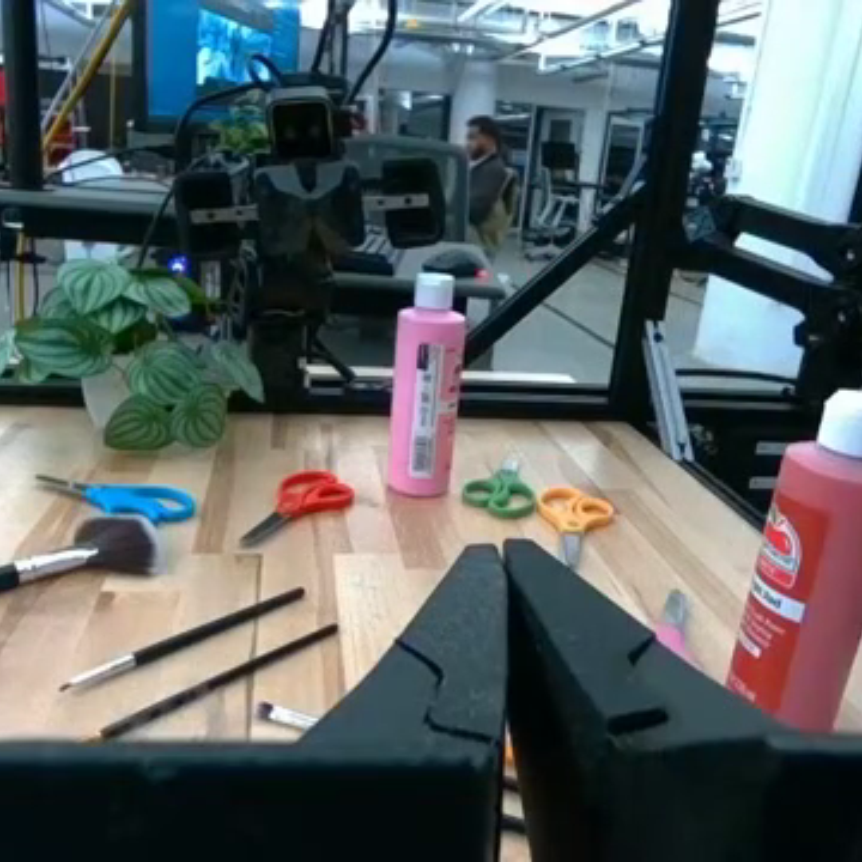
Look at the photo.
<question>Does the end effector need a leftward or rightward shift to align with the white cap at 856,432?</question>
<answer>right</answer>
<question>Give me the side offset to the pink bottle at 839,494, measured from the fingertips. (in centimetres)</question>
<answer>15.8 right</answer>
<question>Along the approach direction, how far must the gripper still advance to reach the white cap at 856,432 in centimetres?</question>
<answer>20.1</answer>
<question>how much further forward from the fingertips to the pink bottle at 839,494
(in centimetres)</question>
<answer>19.1</answer>
